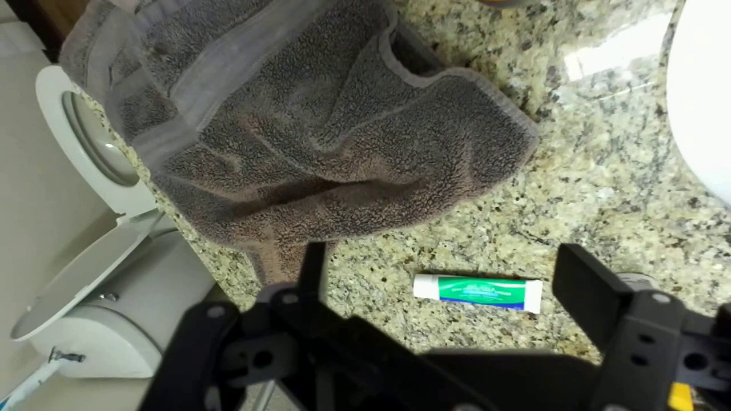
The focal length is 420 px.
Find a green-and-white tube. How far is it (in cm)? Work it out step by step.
Location: (480, 291)
Endpoints: (413, 287), (541, 297)
Apparent span = √((541 - 413)² + (297 - 287)²) = 128 px
Real span ≈ 11.9 cm
Distance = focal length × real span / apparent span = 420 × 11.9 / 128 = 39.0 cm
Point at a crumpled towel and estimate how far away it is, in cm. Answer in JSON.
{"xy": [320, 103], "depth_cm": 34.2}
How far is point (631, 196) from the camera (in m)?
0.321
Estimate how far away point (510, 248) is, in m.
0.382
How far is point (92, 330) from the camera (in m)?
0.955
